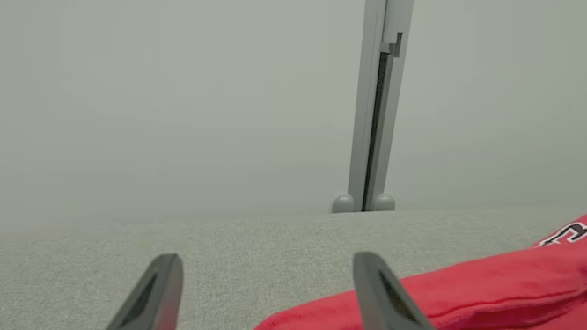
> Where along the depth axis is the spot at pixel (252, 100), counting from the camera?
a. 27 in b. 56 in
a. 27 in
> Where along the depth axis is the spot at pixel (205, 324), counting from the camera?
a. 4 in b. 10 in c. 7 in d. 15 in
b. 10 in
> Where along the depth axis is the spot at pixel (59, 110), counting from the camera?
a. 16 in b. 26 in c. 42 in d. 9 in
b. 26 in
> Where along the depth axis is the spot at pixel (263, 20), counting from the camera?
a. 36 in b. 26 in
b. 26 in
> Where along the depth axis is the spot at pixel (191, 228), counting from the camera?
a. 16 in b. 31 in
a. 16 in
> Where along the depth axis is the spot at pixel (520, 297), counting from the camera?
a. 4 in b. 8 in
b. 8 in
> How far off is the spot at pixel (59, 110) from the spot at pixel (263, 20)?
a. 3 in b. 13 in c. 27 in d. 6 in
b. 13 in
